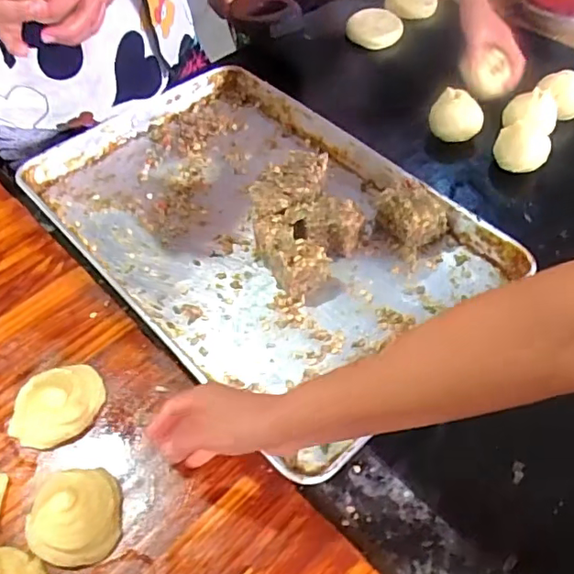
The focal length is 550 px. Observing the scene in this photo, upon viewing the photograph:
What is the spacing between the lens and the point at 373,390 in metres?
0.386

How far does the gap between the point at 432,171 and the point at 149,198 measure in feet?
1.388

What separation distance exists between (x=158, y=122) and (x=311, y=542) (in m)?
0.667

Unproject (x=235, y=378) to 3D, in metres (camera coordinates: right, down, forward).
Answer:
(-0.059, 0.104, 0.630)

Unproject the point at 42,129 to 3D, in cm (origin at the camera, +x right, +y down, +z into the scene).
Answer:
(-36.3, -23.3, 82.2)

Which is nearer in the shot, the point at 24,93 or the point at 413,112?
the point at 24,93

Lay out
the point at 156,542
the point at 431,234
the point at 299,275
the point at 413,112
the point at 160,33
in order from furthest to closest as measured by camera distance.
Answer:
the point at 413,112, the point at 160,33, the point at 431,234, the point at 299,275, the point at 156,542

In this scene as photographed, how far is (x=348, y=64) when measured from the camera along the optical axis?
1.043 meters

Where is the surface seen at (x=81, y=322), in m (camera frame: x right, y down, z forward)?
(-0.238, 0.041, 0.640)

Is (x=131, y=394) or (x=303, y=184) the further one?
(x=303, y=184)

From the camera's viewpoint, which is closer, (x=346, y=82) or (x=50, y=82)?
(x=50, y=82)

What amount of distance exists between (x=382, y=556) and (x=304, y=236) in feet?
1.227

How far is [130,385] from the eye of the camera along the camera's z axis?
59.1 centimetres

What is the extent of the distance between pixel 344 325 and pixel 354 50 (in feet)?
2.014

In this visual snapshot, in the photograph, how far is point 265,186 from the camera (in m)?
0.733

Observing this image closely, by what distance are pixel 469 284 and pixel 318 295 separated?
19.3 cm

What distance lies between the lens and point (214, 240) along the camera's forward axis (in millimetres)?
757

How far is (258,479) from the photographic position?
0.531 meters

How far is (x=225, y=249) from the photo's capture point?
74.9cm

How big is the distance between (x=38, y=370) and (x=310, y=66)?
2.444 ft

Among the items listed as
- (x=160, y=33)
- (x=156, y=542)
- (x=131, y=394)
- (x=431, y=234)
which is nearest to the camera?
(x=156, y=542)

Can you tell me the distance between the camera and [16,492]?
20.67 inches

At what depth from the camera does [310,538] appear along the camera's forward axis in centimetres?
49.8
